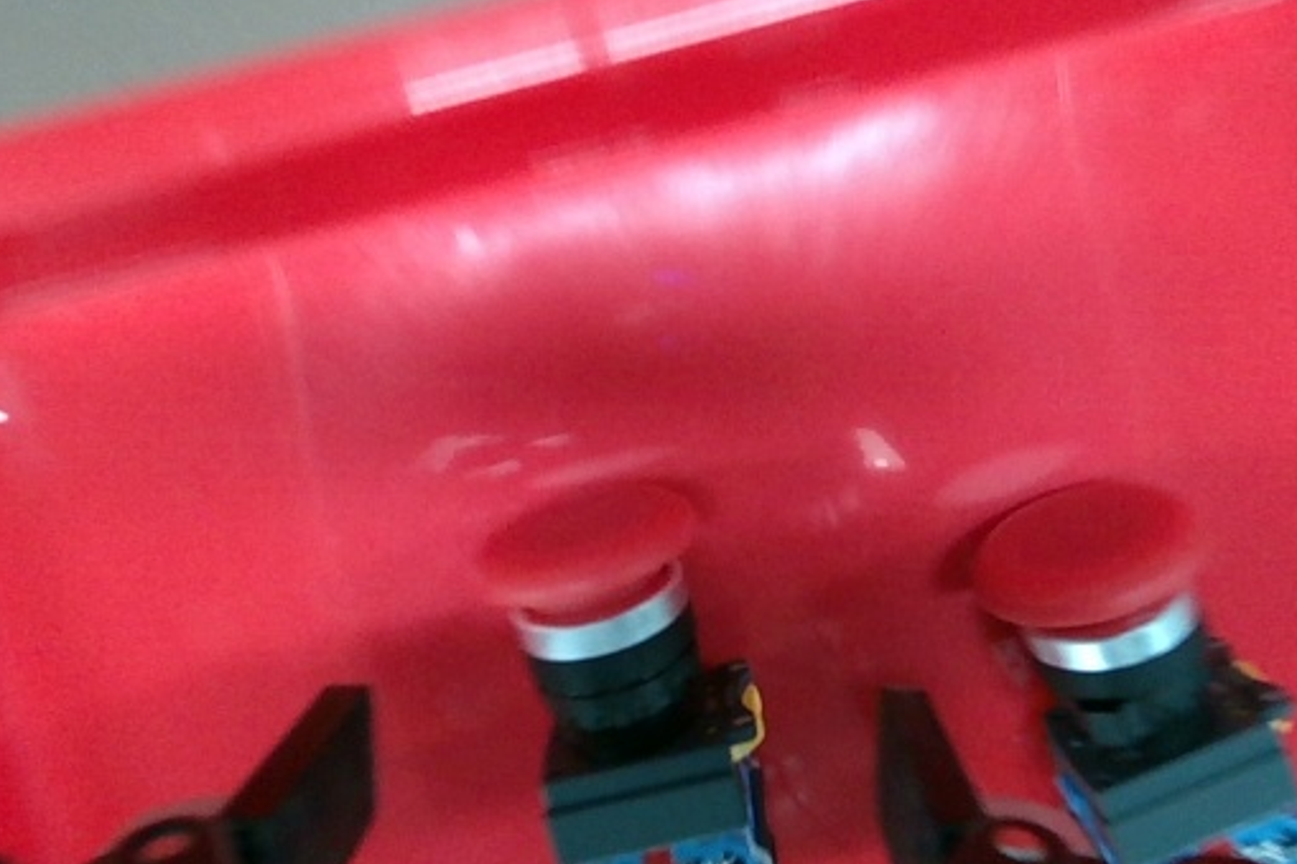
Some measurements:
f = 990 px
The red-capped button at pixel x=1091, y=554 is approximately 1.5in in width.
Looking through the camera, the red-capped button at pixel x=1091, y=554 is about 6.4in away.
